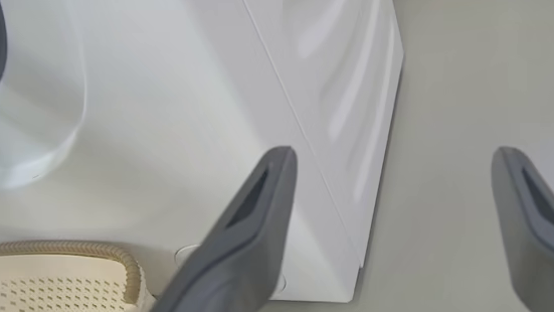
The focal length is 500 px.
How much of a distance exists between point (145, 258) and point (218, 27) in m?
0.295

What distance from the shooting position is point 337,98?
1.525 ft

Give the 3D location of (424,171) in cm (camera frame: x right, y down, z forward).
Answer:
(18.0, 2.1, 58.8)

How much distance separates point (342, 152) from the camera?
0.473 metres

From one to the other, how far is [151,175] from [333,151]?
0.503 feet

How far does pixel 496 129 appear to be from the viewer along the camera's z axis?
59.0cm

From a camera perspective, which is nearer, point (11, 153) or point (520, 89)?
point (11, 153)

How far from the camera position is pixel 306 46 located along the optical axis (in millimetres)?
400

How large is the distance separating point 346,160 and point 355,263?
0.100 meters

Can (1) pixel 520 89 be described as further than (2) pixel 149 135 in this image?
Yes

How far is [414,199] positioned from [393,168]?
0.186 feet

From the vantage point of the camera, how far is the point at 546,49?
0.657m

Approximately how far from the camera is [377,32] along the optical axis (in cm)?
59.6

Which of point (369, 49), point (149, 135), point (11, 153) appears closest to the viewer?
point (149, 135)

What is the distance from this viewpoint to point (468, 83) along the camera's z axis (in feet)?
2.195

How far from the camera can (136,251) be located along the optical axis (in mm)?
509

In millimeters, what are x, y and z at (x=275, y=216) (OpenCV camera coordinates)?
(0, 10, 87)

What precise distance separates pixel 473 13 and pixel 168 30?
2.173 feet

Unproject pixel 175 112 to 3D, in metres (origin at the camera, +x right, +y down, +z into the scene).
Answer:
(-0.064, -0.029, 0.336)

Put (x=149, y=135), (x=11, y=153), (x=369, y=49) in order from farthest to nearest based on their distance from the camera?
(x=369, y=49)
(x=11, y=153)
(x=149, y=135)

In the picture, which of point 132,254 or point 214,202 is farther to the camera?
point 132,254

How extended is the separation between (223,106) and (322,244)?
16.5 cm

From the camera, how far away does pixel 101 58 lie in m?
0.319
